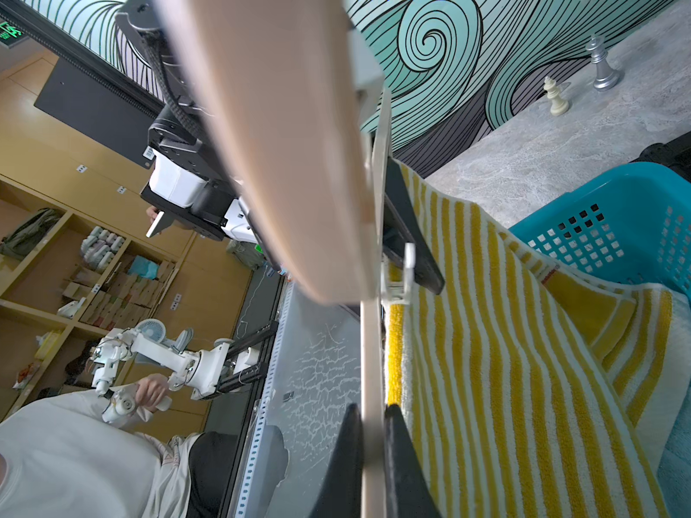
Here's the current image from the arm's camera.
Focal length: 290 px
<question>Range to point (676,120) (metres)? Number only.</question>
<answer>0.321</answer>
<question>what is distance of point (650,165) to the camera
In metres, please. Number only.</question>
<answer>0.233</answer>
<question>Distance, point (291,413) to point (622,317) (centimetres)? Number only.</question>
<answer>59.8</answer>
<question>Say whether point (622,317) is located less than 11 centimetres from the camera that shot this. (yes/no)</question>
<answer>No.</answer>
